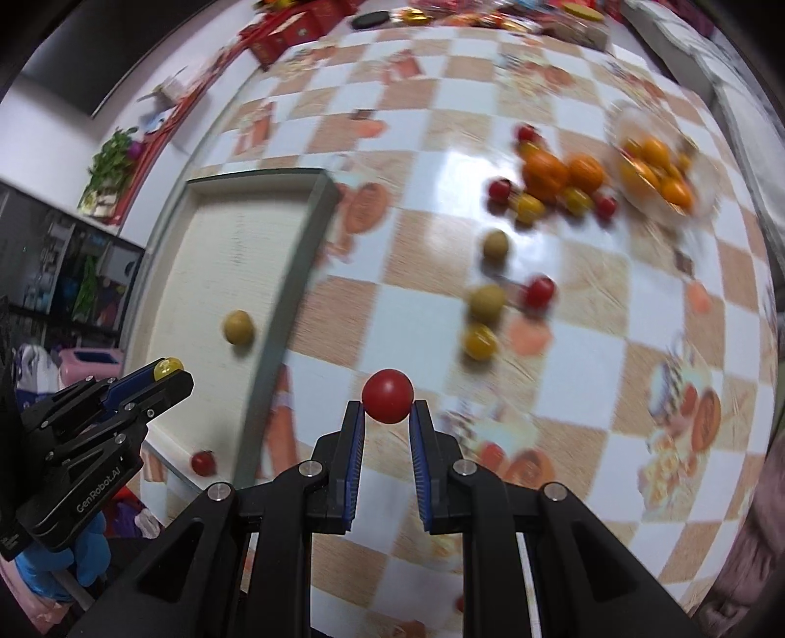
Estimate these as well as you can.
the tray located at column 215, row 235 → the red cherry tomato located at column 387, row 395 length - 28 centimetres.
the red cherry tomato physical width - 2 centimetres.
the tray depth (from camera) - 28 centimetres.
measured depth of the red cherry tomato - 11 centimetres.
